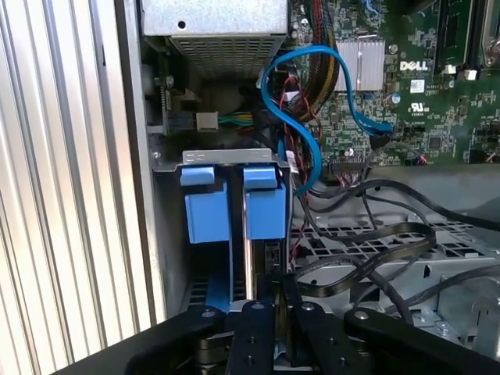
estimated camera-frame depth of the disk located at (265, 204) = 16.0 centimeters
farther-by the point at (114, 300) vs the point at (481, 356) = 24.9 centimeters
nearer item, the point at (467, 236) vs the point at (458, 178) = the point at (467, 236)
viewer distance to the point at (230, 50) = 16.2 centimeters
